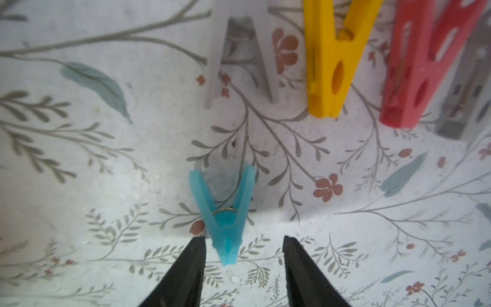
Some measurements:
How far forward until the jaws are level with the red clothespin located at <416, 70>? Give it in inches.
Roughly 0.6in.
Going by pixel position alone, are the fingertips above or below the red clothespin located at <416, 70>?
The fingertips appear below the red clothespin located at <416, 70> in the picture.
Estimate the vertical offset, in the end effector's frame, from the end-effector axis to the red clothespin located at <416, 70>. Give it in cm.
Go 8.4cm up.
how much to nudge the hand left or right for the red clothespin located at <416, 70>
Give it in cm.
Close to 7.2cm to the right.
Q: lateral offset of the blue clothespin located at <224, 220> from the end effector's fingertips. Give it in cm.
Probably 1.1cm to the left.
